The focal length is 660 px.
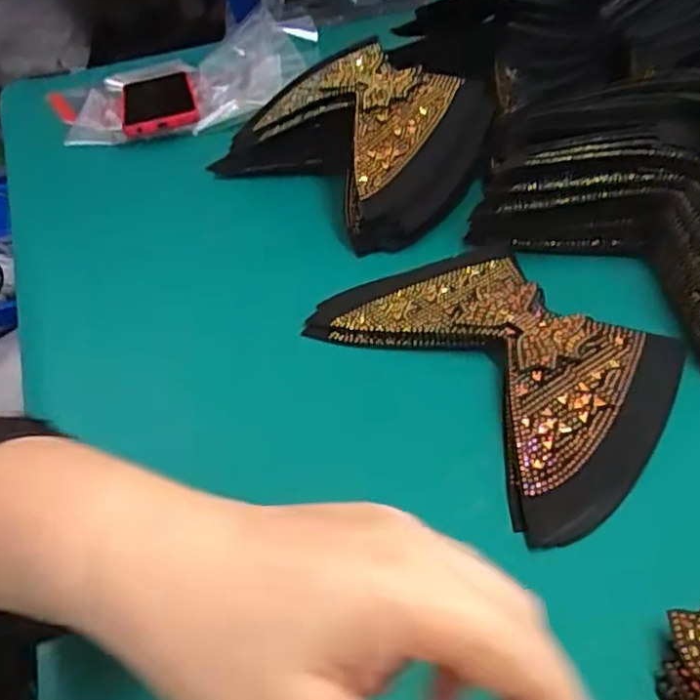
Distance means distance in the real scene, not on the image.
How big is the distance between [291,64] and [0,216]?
141.1 centimetres

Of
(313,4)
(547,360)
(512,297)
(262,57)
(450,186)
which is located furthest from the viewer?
(313,4)

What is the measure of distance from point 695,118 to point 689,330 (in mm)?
159

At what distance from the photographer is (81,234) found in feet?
2.365

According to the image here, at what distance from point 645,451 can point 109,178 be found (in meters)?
0.576

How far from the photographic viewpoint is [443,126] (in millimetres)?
517

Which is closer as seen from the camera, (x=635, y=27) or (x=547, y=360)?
(x=547, y=360)

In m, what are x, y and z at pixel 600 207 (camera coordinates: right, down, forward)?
(0.174, -0.099, 0.457)

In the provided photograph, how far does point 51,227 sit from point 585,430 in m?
0.613

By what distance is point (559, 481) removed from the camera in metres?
0.332

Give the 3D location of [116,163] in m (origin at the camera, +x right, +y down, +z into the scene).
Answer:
(-0.238, -0.191, 0.683)

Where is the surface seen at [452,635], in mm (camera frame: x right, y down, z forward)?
(24, 67, 155)

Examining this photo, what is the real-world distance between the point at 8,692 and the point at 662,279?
772 millimetres

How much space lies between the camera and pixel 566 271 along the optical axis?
18.81 inches

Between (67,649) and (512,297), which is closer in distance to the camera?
(67,649)

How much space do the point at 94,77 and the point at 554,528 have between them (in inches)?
32.03

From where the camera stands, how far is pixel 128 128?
67.0cm

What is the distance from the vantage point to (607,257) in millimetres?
478

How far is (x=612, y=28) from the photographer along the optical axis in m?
0.549

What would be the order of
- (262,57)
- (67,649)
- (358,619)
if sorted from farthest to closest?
(262,57), (67,649), (358,619)

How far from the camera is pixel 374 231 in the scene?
496 millimetres

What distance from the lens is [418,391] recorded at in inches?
27.13

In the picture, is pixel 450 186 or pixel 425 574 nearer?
pixel 425 574
